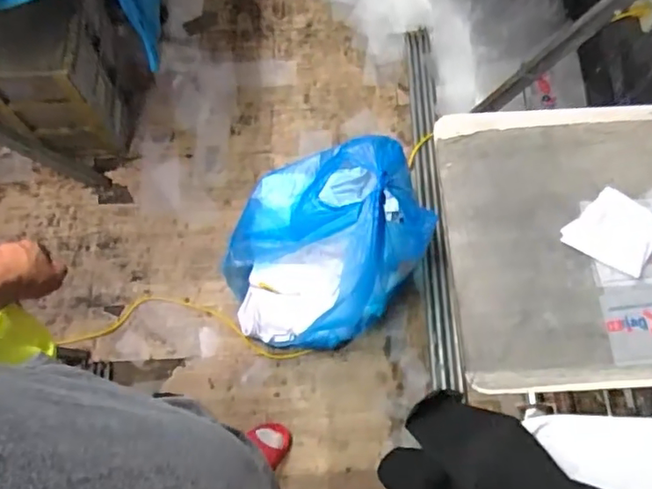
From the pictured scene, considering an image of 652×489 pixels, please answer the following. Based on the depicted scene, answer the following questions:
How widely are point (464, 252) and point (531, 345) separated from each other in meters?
0.148

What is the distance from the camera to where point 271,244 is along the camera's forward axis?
54.93 inches

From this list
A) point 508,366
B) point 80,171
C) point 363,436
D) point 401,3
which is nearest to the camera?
point 508,366

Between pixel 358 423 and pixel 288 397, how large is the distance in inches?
7.69

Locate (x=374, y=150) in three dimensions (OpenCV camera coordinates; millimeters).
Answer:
(107, -206, 1199)

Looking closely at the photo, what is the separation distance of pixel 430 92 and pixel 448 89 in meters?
0.142

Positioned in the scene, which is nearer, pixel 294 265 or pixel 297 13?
pixel 294 265

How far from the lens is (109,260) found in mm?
1550

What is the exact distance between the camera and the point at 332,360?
1491 mm

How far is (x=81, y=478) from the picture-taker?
0.292 meters

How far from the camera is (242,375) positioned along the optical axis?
1.466 meters

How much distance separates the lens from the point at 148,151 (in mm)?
1650

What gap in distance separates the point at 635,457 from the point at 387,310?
85.6cm

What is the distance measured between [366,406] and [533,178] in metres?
0.864

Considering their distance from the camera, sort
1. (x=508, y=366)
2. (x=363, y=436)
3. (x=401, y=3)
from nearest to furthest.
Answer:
(x=508, y=366)
(x=363, y=436)
(x=401, y=3)

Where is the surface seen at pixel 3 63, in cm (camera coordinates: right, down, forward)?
(-71.1, -39.8, 120.2)

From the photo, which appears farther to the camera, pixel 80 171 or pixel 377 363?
pixel 80 171

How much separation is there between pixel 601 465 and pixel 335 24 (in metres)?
1.598

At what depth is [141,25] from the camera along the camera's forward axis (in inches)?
45.29

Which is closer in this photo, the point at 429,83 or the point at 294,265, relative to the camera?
the point at 294,265

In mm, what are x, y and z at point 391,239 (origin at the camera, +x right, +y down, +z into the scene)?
(162, -12, 1349)

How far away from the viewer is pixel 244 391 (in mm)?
1450

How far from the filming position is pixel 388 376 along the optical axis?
4.828 feet
